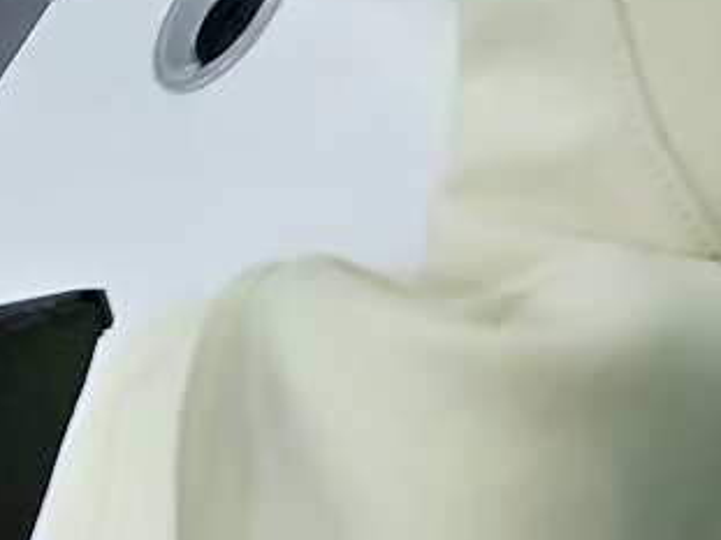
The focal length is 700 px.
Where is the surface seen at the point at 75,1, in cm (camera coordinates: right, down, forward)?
(-11.7, -11.4, 33.3)

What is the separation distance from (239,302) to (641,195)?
0.201ft

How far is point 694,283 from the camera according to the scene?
2.79 inches

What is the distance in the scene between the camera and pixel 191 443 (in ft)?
0.373

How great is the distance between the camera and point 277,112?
0.683ft

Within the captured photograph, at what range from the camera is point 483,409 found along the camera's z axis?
0.237 feet

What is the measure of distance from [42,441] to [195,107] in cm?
16.4

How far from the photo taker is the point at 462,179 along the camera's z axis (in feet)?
0.328

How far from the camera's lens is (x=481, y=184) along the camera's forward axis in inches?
3.85

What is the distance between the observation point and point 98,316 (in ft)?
0.326

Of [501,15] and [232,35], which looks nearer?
[501,15]

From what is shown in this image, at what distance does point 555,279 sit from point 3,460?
0.209 ft

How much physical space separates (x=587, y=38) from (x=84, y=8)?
11.19 inches

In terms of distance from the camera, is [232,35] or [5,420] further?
[232,35]

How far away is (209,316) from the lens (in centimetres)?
11.9

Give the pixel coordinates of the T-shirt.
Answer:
[501,471]

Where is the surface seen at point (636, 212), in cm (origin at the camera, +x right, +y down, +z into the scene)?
(3.4, -0.7, 8.2)
